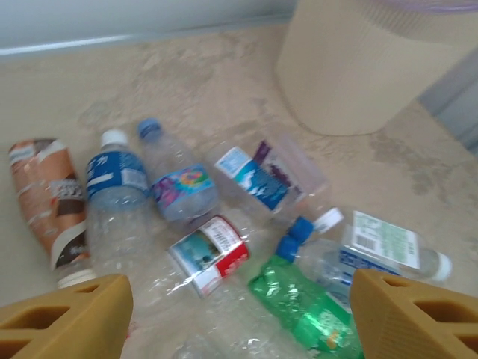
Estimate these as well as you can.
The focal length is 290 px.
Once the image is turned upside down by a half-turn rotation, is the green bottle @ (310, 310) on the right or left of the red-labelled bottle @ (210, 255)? Left
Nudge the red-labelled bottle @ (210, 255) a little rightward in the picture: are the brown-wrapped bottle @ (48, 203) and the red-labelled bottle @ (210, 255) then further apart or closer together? Further apart
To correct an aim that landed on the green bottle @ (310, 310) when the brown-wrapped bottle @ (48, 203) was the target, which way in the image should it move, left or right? Left
